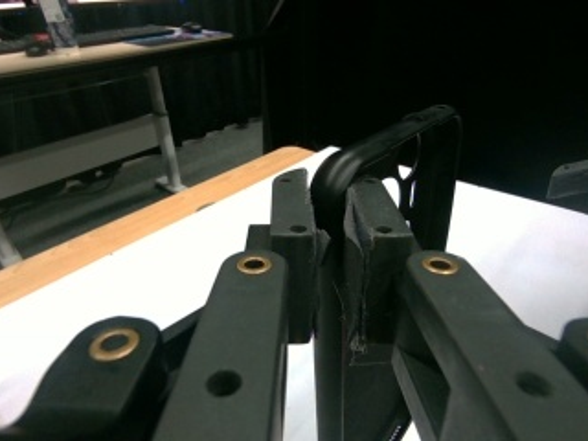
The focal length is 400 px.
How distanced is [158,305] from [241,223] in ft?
0.506

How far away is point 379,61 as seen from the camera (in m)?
1.334

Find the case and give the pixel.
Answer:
[386, 166]

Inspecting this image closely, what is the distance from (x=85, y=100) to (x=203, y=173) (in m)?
0.636

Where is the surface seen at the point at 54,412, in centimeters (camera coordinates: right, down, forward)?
(-2.9, 2.3, 4.7)

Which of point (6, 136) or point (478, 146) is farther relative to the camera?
point (6, 136)

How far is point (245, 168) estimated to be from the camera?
672 mm

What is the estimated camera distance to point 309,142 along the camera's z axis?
5.319 ft

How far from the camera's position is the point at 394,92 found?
133.5 cm

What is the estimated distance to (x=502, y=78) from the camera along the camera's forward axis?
1053 millimetres

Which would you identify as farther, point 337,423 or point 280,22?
point 280,22

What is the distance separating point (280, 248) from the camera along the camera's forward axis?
84 millimetres

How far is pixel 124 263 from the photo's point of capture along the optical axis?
426mm

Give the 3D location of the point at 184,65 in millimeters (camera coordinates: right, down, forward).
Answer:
(-619, -881, 2262)

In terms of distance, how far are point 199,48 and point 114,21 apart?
2.924 feet

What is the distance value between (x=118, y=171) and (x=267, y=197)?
6.343ft

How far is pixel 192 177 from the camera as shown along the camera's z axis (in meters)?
2.074

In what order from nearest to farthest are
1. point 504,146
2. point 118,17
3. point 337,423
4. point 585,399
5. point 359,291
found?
point 585,399 → point 359,291 → point 337,423 → point 504,146 → point 118,17
